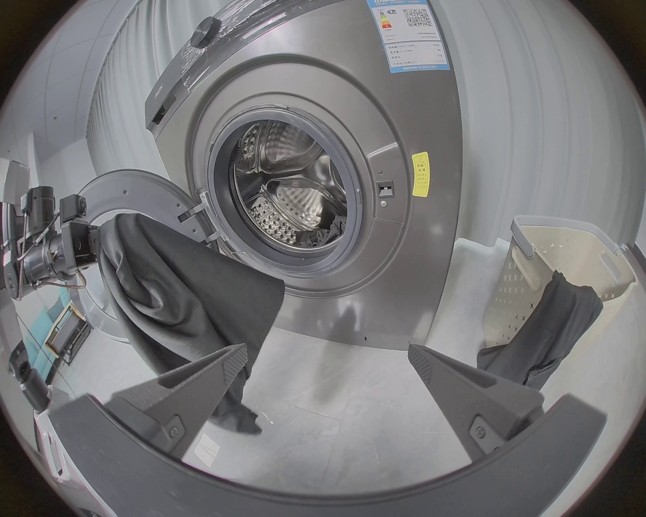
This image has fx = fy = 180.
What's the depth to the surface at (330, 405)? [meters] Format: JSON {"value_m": 0.382}
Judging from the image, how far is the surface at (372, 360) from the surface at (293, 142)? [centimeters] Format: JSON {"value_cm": 70.5}
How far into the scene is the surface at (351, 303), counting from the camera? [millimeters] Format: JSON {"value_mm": 379}
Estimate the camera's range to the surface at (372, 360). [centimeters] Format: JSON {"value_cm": 45.6}
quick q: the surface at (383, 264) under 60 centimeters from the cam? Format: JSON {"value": true}
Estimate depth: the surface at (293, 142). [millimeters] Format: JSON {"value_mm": 490}
